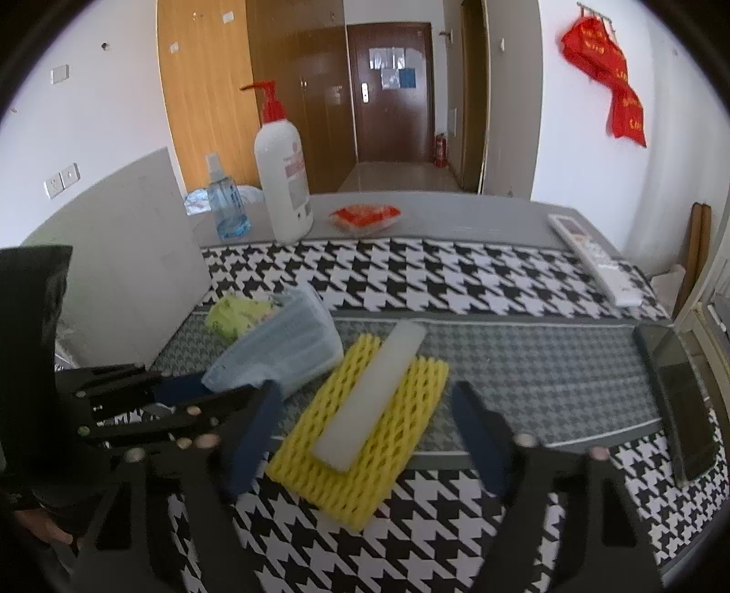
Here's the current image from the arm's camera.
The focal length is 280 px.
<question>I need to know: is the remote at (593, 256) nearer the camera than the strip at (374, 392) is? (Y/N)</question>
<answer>N</answer>
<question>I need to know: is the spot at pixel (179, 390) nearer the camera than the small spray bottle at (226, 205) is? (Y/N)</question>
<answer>Y</answer>
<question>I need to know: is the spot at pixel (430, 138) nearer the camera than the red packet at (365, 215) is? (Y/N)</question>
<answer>N</answer>
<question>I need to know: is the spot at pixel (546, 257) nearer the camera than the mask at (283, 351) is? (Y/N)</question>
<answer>N</answer>
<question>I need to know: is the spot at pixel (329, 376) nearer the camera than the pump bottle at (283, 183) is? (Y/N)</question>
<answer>Y</answer>
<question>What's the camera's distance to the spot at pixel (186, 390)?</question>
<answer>Maybe 0.14 meters.</answer>
